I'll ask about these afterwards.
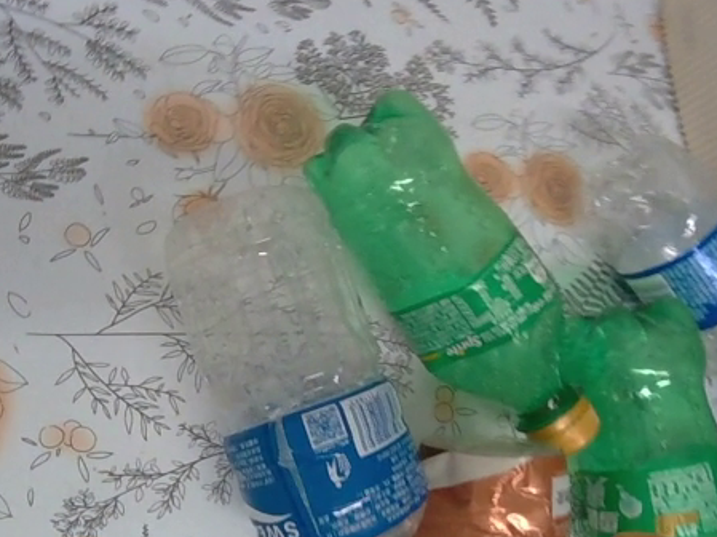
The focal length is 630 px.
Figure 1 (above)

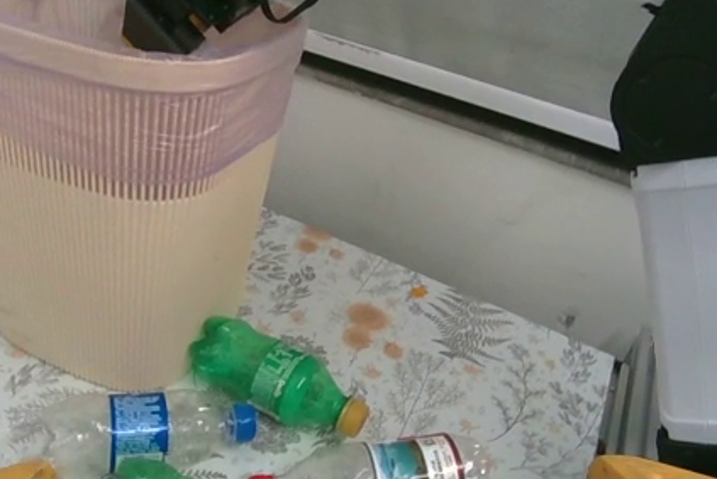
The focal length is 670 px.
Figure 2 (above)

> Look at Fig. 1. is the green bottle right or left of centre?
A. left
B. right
B
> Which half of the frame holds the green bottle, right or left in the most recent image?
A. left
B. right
A
